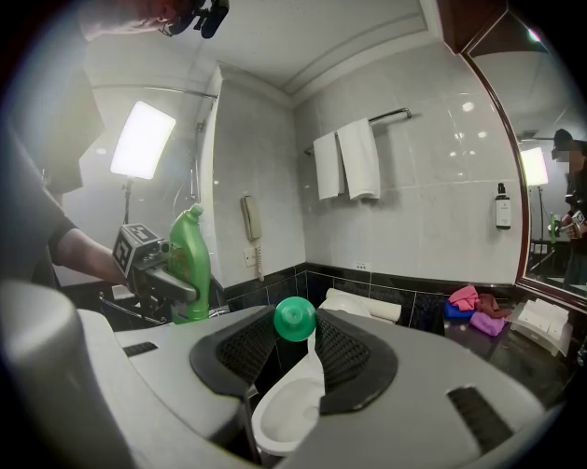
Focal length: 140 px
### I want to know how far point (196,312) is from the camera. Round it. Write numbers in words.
eighteen centimetres

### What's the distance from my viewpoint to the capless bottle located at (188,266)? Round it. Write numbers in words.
nineteen centimetres

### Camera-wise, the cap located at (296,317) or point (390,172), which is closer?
the cap located at (296,317)

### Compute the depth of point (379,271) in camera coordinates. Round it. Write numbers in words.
sixty-three centimetres

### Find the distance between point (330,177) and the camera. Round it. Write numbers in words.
sixty-eight centimetres

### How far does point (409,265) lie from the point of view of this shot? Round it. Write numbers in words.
fifty-two centimetres

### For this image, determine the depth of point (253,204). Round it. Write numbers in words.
sixty-six centimetres

